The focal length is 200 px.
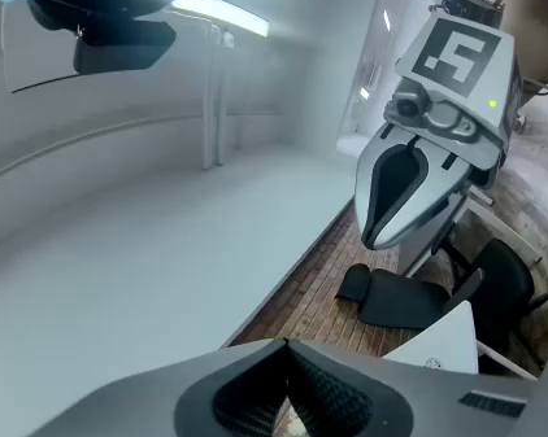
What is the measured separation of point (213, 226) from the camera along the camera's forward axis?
49.67 inches

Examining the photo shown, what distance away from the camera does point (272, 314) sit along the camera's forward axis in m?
0.957

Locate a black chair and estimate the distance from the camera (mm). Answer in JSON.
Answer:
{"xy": [414, 296], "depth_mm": 922}

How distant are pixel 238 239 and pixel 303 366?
1150mm

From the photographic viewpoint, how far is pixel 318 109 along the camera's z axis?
296.2 centimetres

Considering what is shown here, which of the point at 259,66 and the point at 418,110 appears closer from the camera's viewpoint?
the point at 418,110

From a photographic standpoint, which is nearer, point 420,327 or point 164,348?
point 164,348

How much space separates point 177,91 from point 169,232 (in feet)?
4.836

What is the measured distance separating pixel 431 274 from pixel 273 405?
6.726 ft

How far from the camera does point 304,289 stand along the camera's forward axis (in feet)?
3.697

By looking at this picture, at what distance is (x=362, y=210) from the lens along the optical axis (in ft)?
0.537

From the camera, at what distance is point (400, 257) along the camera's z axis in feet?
4.842

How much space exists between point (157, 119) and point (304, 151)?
7.675ft

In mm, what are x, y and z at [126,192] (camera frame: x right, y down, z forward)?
(-1201, -238, 1410)

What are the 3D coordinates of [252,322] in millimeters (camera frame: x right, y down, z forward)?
(-113, 523, 901)

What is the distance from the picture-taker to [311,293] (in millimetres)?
1110

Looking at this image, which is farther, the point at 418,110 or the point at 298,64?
the point at 298,64

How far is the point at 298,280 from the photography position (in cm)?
118.1
